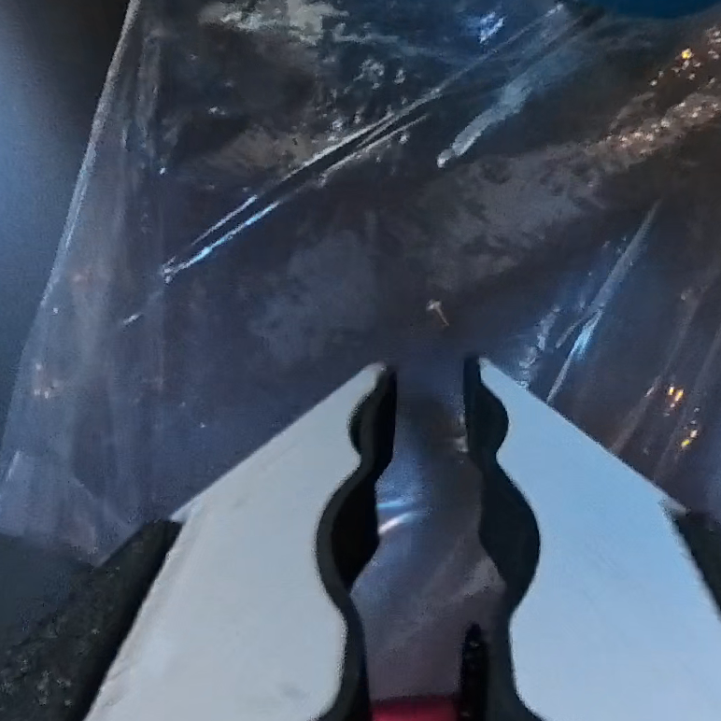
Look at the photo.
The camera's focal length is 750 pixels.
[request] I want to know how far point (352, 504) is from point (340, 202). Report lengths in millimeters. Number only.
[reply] 84
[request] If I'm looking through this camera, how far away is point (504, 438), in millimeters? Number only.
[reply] 107
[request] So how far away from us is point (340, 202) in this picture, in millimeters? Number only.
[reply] 165
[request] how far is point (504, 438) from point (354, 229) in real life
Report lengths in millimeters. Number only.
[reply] 72
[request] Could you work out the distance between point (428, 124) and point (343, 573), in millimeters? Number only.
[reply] 102
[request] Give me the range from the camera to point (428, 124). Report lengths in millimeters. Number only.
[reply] 164
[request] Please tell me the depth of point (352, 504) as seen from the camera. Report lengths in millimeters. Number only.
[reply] 100
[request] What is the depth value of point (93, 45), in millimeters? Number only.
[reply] 178
